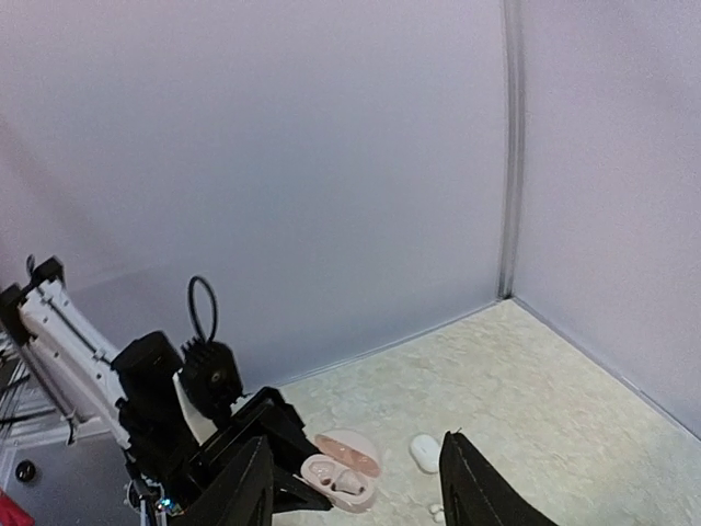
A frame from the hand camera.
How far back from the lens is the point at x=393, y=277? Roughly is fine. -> 0.74m.
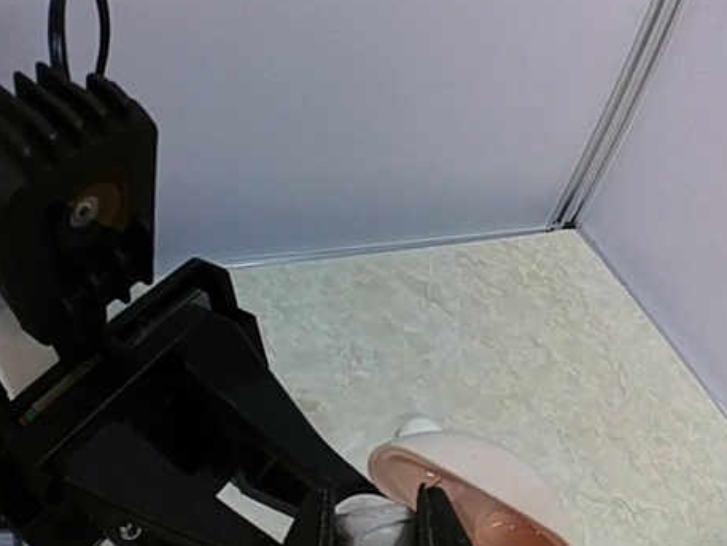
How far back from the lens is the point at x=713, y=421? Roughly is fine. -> 0.54m.
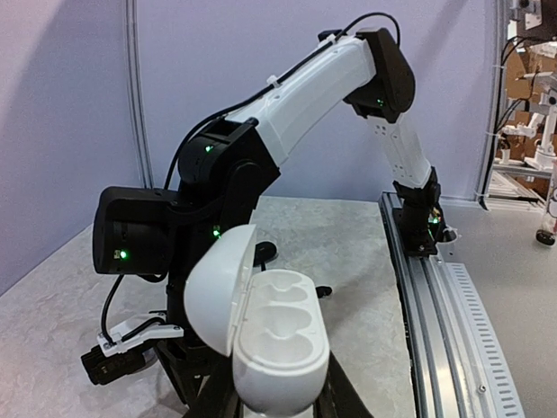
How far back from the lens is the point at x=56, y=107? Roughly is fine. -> 0.55m.
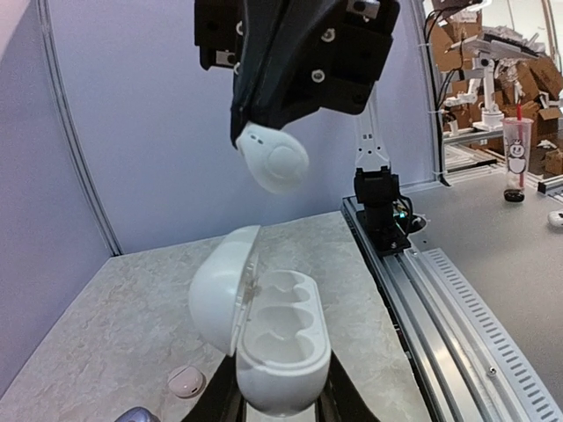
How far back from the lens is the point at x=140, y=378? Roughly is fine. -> 0.37m.
